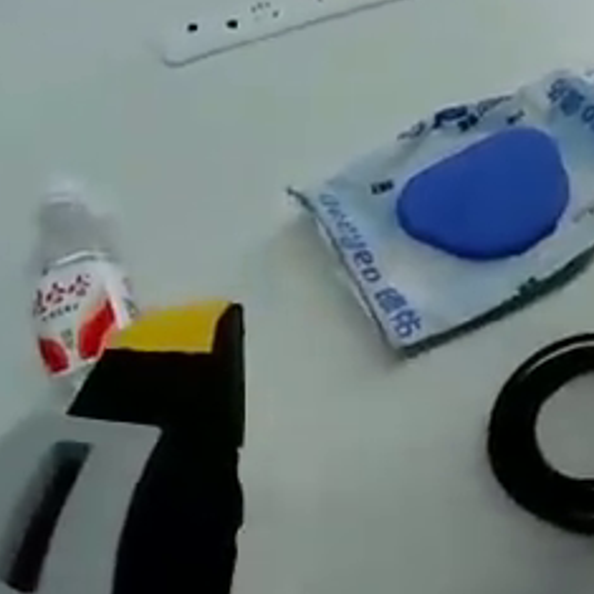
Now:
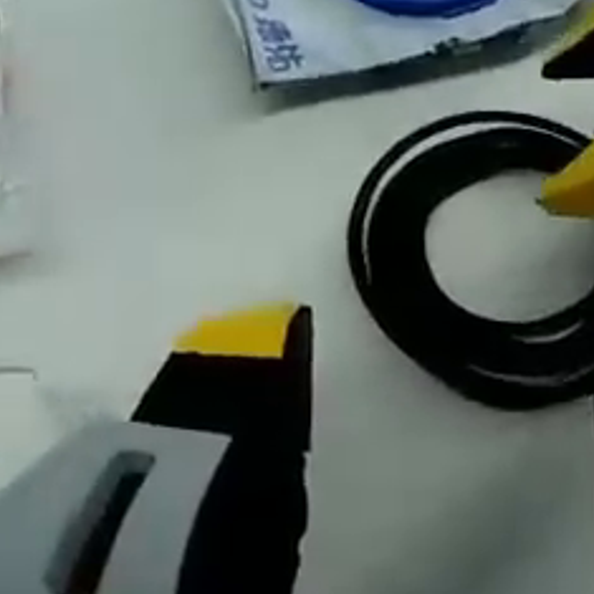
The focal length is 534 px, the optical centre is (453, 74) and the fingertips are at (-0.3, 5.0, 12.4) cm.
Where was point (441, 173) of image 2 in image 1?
[541, 382]
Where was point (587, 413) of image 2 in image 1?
out of view
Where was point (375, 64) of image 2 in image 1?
[476, 314]
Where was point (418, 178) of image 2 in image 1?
[525, 390]
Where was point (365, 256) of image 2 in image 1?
[493, 453]
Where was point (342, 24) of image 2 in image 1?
[441, 279]
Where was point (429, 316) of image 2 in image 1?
[546, 486]
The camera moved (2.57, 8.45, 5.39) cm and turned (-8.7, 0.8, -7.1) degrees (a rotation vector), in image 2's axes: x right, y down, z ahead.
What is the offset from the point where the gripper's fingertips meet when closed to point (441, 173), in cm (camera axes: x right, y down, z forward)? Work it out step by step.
In image 1: (541, 382)
Lens distortion: too large to triangulate
Depth: about 18.9 cm
Right of the camera = (x - centre x) * depth / focal length = (441 - 453) * 18.9 / 534 = -0.4 cm
Down from the camera = (y - centre y) * depth / focal length = (173 - 74) * 18.9 / 534 = 3.5 cm
Offset = (right, down, depth) - fingertips = (-0.4, 3.5, 18.9) - (-0.3, 5.0, 12.4) = (-0.1, -1.5, 6.5) cm
Would the fingertips close on that exact spot? no
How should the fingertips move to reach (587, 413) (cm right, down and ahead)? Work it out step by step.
In image 1: out of view, so can't triangulate
Depth: about 15.0 cm
Right of the camera: about 4.5 cm
Down from the camera: about 11.5 cm
Offset = (right, down, depth) - fingertips = (4.5, 11.5, 15.0) - (-0.3, 5.0, 12.4) = (4.8, 6.5, 2.6) cm
Would the fingertips close on that exact spot? no
